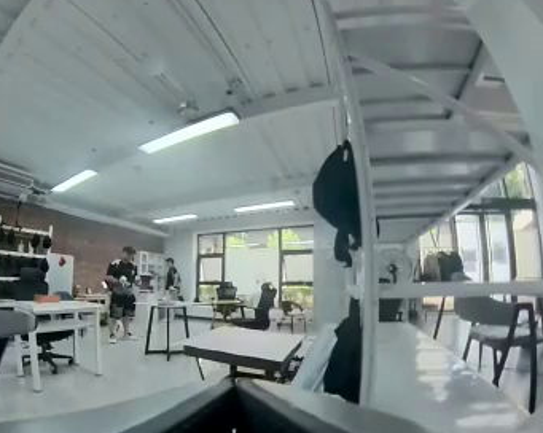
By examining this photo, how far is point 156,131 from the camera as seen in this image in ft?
9.382

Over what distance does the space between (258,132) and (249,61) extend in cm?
112.6

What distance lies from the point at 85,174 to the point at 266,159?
2.737 m

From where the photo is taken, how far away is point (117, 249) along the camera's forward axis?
182.12 inches

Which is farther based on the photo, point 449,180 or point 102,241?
point 102,241

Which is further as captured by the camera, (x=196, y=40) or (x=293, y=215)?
(x=293, y=215)

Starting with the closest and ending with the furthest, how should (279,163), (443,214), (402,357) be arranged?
(402,357), (443,214), (279,163)

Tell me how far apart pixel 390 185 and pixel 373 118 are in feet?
1.505

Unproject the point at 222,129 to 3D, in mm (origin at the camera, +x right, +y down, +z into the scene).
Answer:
(-610, -1128, 3012)

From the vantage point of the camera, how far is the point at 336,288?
4.800 meters

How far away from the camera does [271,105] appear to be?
2459 mm

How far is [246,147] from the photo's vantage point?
344.5cm

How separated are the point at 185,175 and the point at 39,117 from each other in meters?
2.454

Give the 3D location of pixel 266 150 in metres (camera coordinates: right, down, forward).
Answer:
(-0.061, -0.978, 3.551)

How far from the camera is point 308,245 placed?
5.017 metres

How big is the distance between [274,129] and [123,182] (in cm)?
300.0

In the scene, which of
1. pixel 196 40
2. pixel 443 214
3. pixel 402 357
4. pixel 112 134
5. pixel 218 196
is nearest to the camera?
pixel 402 357

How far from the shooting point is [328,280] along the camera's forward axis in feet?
15.918

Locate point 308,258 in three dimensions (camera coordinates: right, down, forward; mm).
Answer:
(778, 870, 4949)

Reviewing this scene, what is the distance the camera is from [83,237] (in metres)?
4.154

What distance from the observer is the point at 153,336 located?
11.326ft

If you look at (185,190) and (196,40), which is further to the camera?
(185,190)

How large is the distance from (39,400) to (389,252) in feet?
18.757
